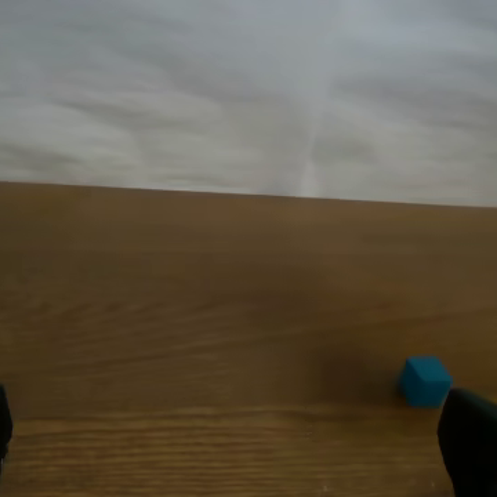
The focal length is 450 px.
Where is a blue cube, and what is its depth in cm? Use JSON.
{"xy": [427, 380], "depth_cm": 33.2}
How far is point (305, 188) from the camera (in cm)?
67.6
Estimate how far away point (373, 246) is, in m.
0.567
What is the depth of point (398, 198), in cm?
71.0
